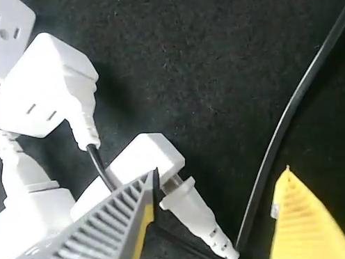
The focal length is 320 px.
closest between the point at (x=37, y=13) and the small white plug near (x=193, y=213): the small white plug near (x=193, y=213)
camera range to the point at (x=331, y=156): 5 inches
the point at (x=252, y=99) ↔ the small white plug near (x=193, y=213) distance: 2 inches
